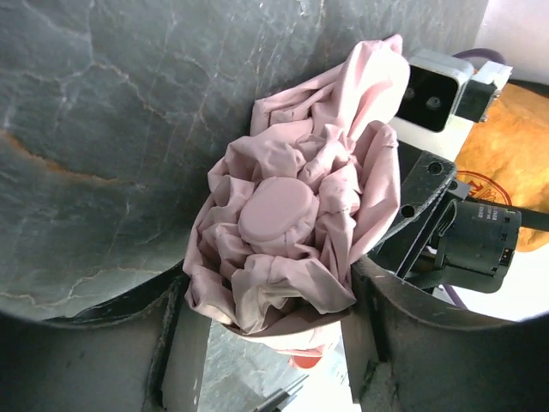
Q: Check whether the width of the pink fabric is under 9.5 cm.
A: Yes.
